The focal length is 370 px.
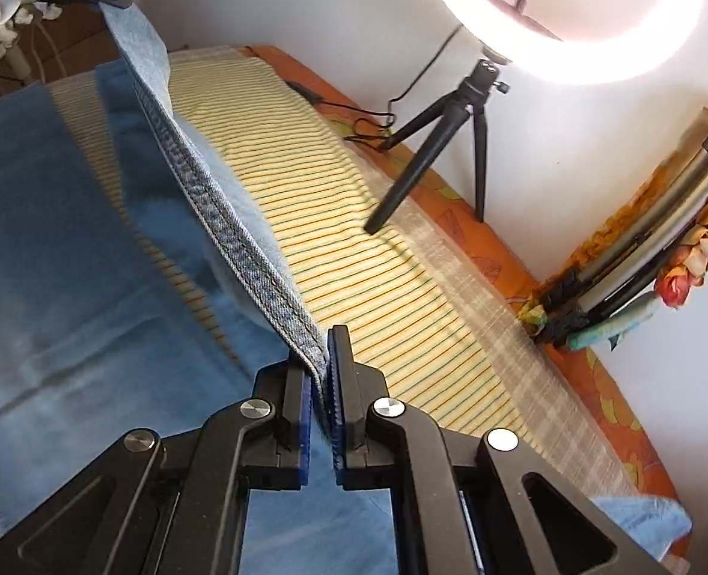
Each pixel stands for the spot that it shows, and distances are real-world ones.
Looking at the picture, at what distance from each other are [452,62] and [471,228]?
0.193 meters

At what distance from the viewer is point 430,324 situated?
331 millimetres

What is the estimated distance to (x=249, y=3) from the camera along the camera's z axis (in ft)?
1.626

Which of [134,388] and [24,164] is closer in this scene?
[134,388]

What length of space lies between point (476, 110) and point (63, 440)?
43.7cm

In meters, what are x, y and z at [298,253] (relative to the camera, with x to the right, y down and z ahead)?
(-0.049, -0.030, 0.327)

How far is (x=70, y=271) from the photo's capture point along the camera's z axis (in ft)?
0.774

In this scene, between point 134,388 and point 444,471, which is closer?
point 444,471

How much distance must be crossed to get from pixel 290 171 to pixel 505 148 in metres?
0.246

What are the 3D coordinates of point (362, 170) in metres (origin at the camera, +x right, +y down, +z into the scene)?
(0.011, -0.134, 0.413)

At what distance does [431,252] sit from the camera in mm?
378

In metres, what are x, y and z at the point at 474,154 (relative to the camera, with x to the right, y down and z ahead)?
(0.135, -0.142, 0.375)

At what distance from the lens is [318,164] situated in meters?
0.398

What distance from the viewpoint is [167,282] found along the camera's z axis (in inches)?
10.47

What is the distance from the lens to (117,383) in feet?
0.693

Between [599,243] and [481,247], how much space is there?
141 mm

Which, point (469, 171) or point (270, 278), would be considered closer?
point (270, 278)

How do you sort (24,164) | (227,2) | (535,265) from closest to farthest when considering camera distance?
(24,164), (535,265), (227,2)

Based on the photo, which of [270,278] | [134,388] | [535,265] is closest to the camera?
[270,278]

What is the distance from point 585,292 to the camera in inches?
12.39

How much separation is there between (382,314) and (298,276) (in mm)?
79

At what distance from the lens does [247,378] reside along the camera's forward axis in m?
0.251

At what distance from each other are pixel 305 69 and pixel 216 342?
0.468 meters
